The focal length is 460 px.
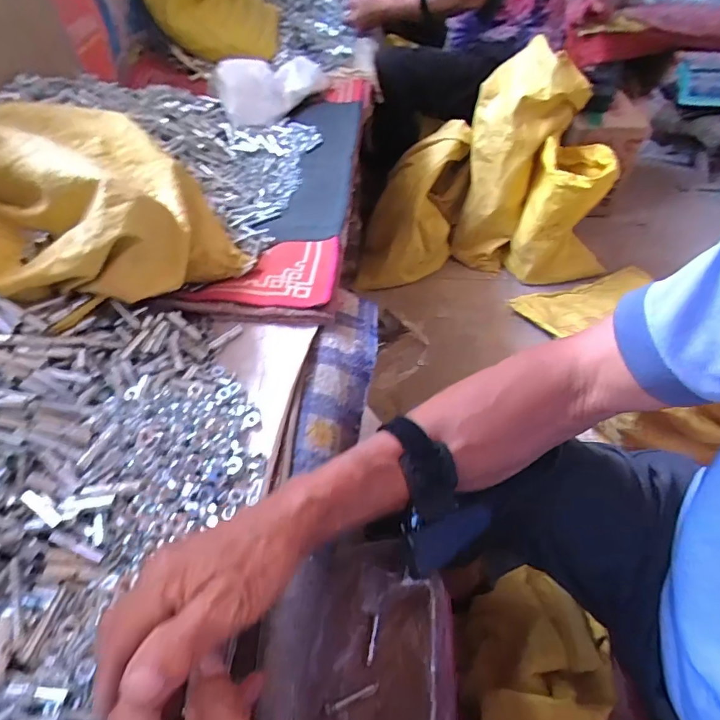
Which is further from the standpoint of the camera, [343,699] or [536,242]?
[536,242]

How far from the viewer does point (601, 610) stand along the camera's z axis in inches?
17.19

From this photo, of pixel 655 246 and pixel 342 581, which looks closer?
pixel 342 581

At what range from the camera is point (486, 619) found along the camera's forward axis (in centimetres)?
68.6

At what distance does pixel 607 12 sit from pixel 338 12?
1015 millimetres

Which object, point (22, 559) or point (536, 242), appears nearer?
point (22, 559)

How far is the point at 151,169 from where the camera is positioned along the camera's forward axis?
527mm

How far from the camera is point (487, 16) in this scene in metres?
1.165

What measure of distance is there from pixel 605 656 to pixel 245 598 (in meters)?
0.639

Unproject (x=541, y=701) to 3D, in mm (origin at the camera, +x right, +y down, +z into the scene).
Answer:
(223, 420, 563)

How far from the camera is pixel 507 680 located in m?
0.600

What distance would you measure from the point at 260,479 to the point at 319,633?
0.592 ft

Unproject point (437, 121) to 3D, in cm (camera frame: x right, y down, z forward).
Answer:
(22.2, -68.3, 131.3)

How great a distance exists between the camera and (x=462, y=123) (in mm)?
1144

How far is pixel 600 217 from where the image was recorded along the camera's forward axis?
1.555 meters

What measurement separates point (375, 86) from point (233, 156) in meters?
0.481

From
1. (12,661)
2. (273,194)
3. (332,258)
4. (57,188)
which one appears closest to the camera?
(12,661)

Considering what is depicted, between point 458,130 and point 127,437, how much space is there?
3.602 ft

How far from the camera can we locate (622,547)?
0.431 m

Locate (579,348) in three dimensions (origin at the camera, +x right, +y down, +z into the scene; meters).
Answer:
(0.162, -0.008, 0.338)

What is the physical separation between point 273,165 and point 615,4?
1.695 meters

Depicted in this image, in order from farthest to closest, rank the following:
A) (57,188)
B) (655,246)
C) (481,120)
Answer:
(655,246)
(481,120)
(57,188)

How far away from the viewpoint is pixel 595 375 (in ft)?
1.068
